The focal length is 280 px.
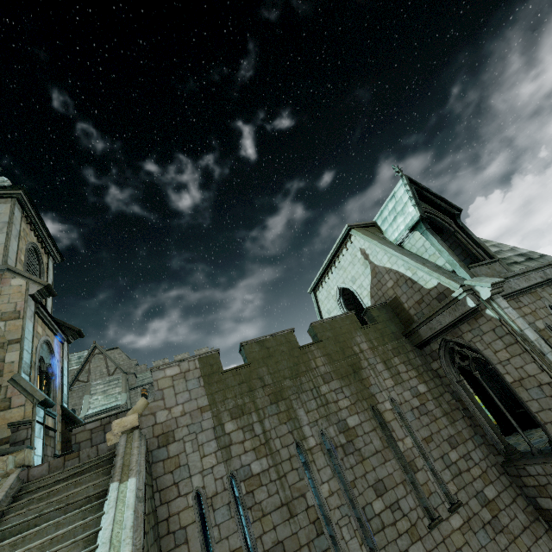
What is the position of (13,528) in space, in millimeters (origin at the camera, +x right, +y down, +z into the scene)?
(-5241, 5034, 5508)

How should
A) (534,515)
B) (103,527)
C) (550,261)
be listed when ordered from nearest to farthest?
(103,527), (534,515), (550,261)

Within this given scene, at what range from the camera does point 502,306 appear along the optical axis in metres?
9.49

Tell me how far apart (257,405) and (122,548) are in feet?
17.0

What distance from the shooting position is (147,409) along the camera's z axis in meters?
8.56

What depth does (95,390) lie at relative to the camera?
3584cm

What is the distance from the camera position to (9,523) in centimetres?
575

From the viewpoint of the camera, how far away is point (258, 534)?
7.43m

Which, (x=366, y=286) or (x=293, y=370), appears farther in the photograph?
(x=366, y=286)

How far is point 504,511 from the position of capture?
30.0 ft

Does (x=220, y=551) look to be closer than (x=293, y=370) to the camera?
Yes

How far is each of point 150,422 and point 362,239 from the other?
12.1 metres

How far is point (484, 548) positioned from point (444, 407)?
4.02m

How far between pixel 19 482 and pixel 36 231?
44.5 ft

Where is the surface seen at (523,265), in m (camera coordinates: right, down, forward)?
(10.98, -0.48, 12.22)

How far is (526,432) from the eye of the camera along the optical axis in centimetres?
1473

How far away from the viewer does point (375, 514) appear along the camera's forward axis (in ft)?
27.3

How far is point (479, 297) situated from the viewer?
32.2 feet

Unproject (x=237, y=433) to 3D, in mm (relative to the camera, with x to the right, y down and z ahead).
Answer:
(-1217, 4990, 8750)

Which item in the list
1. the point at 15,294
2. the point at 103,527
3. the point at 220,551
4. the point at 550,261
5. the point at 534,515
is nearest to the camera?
the point at 103,527

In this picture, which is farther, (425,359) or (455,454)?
(425,359)

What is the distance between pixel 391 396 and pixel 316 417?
10.8ft

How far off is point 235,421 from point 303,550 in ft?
12.2
